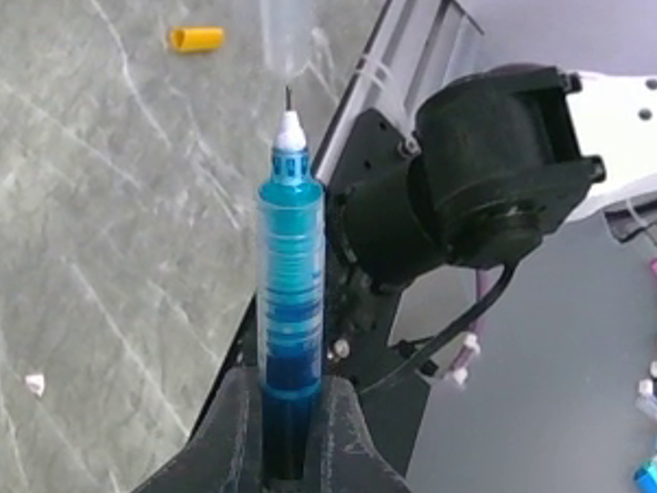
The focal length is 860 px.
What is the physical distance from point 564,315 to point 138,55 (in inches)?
14.88

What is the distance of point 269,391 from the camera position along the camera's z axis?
12.7 cm

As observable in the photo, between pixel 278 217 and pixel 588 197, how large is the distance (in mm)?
317

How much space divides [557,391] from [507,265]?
208 mm

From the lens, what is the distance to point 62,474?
0.339 meters

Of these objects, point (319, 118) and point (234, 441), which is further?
point (319, 118)

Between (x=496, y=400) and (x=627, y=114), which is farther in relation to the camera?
(x=496, y=400)

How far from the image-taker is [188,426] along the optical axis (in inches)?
15.34

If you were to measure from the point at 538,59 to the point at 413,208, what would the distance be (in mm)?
336

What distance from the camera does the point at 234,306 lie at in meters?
0.435

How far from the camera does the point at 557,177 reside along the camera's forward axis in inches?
15.62

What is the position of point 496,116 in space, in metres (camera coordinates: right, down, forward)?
(0.079, -0.061, 0.407)

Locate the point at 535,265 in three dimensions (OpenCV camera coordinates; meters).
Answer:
(0.159, 0.015, 0.653)

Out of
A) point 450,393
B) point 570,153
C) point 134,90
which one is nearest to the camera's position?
point 570,153

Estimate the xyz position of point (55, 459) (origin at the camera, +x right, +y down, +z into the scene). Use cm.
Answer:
(-11.0, 8.6, 34.0)

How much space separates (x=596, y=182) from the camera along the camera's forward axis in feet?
1.323

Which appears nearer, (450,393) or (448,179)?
(448,179)

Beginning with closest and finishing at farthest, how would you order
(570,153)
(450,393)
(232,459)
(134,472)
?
1. (232,459)
2. (134,472)
3. (570,153)
4. (450,393)

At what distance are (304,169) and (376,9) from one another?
547 mm

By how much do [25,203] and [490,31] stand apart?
1.546ft

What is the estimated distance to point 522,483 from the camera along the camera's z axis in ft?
1.778

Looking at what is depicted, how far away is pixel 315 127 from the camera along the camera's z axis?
53.5 centimetres

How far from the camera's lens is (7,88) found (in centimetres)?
39.1
